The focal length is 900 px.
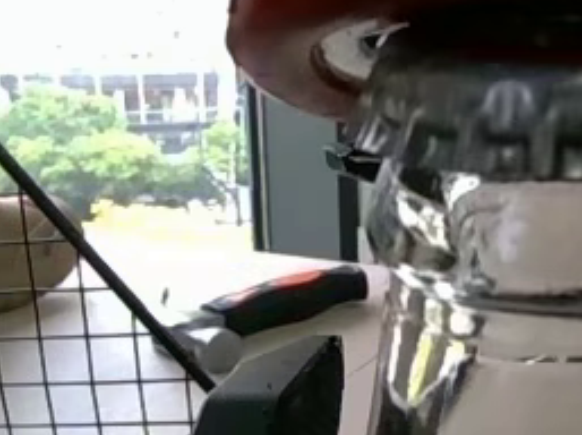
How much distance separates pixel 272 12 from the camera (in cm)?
6.5

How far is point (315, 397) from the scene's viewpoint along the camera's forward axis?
0.281 feet

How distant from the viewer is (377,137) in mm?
74

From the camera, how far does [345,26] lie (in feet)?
0.222

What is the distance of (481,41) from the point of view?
0.065 metres

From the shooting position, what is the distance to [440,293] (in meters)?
0.073

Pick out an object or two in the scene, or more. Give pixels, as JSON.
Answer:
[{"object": "crimped cap", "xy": [569, 109]}]
